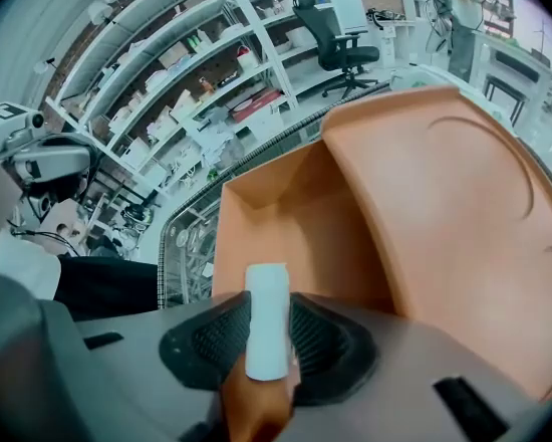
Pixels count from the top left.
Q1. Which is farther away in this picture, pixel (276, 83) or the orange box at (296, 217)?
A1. pixel (276, 83)

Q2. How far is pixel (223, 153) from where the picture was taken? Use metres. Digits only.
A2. 1.396

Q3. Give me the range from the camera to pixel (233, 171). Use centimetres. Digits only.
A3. 25.0

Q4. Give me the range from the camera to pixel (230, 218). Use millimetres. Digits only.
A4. 136

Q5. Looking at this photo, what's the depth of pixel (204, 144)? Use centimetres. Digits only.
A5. 145.9

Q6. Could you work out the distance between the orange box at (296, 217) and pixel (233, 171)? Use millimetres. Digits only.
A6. 163

